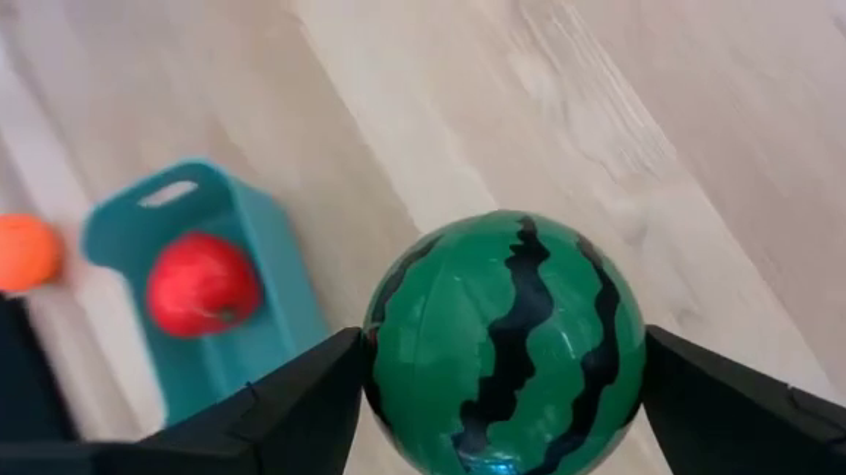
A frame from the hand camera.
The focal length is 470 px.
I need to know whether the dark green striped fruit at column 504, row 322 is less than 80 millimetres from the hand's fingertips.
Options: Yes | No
Yes
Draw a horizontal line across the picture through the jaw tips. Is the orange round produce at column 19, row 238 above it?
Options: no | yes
yes
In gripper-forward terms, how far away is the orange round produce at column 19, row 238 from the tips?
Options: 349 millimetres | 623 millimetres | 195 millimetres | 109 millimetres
195 millimetres
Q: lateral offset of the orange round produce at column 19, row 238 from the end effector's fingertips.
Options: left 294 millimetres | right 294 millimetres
left 294 millimetres
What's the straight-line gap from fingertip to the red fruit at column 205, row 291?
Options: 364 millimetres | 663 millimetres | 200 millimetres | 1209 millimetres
200 millimetres
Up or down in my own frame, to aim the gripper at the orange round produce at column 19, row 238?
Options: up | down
down
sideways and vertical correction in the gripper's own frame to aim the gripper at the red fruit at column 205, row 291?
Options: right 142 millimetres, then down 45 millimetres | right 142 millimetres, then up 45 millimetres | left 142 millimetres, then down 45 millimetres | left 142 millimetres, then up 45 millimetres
left 142 millimetres, then down 45 millimetres
